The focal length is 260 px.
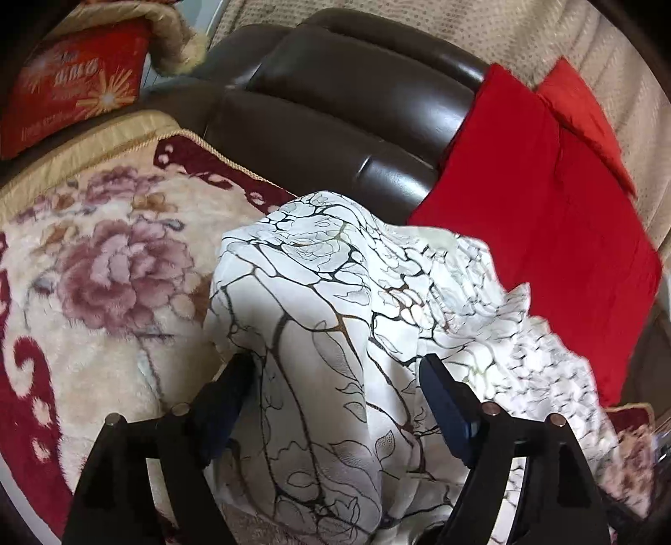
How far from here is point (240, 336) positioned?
0.10 metres

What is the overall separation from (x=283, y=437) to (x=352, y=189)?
36.4cm

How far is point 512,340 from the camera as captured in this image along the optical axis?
16.9 cm

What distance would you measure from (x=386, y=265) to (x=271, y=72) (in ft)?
1.80

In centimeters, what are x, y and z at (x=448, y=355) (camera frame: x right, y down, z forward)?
(7.5, 4.4, 15.4)

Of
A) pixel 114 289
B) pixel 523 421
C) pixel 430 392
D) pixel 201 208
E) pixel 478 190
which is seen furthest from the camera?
pixel 478 190

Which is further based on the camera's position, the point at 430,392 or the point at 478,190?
the point at 478,190

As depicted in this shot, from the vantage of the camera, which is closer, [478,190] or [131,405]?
[131,405]

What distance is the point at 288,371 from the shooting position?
3.66 inches

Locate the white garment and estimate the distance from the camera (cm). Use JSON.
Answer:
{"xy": [336, 336], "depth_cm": 10.1}

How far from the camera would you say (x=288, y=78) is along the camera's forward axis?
0.41 meters

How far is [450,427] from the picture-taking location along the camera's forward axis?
0.07m

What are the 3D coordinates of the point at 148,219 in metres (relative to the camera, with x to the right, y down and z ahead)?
(-0.187, -0.070, 0.203)

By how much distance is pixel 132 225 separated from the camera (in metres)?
0.19

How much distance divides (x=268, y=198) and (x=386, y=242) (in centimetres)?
19.1

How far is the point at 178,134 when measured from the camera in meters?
0.34

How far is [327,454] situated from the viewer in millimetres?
78

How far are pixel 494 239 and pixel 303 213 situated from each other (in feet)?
1.20
